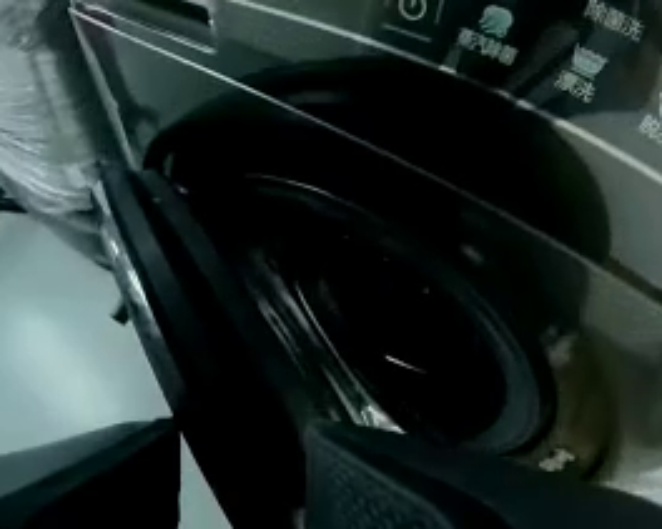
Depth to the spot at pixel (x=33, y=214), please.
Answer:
about 86.2 cm
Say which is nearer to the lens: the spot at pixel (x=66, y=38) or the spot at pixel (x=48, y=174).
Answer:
the spot at pixel (x=66, y=38)
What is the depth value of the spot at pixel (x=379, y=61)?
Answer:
about 12.6 cm
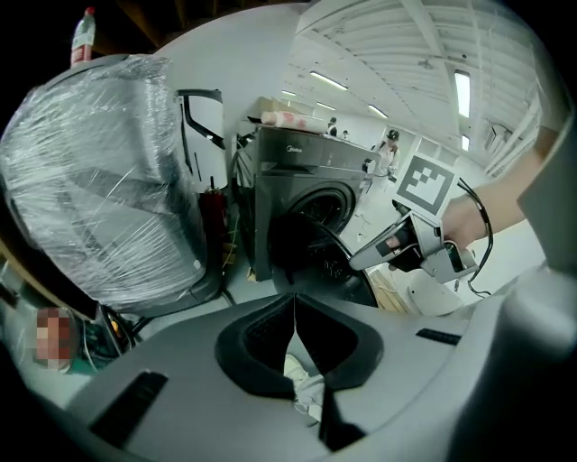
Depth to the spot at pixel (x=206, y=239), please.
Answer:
about 71.1 cm
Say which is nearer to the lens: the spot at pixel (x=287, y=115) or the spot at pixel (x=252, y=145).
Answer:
the spot at pixel (x=287, y=115)
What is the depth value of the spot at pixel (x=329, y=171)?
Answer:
about 46.4 cm
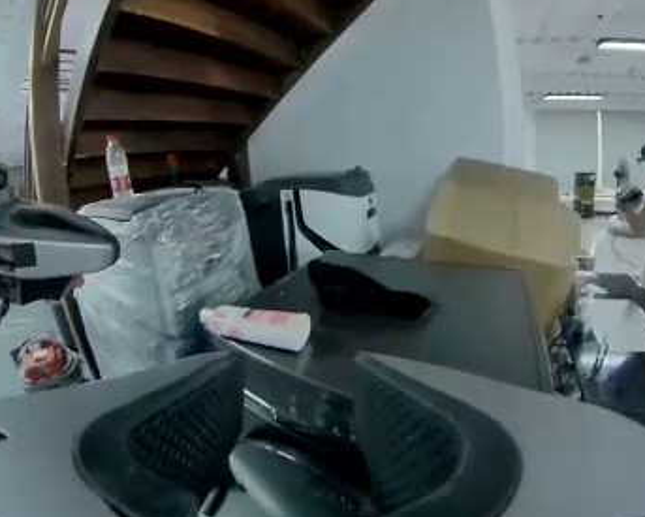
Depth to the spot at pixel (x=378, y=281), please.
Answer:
about 69.2 cm
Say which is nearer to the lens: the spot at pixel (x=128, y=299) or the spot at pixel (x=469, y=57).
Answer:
the spot at pixel (x=128, y=299)
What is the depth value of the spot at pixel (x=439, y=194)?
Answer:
about 105.0 cm
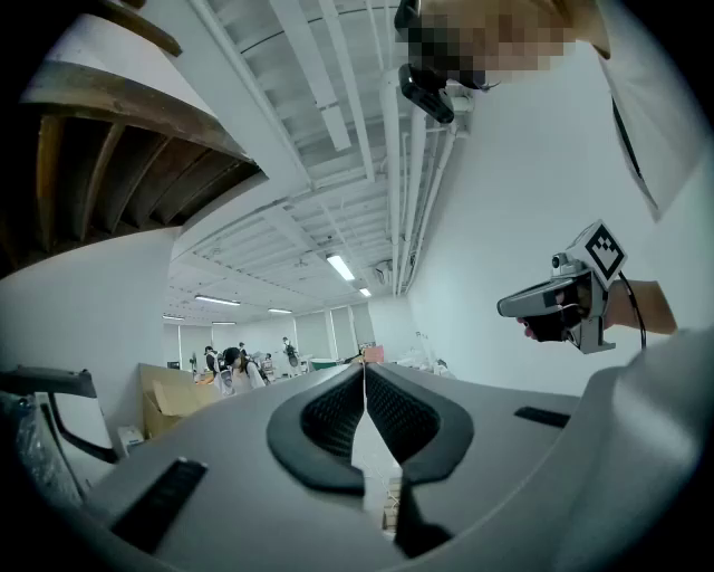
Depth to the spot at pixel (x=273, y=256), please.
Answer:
about 251.7 cm
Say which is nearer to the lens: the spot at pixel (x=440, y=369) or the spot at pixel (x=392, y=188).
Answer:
the spot at pixel (x=392, y=188)
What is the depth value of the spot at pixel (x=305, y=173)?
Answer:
about 106.3 cm
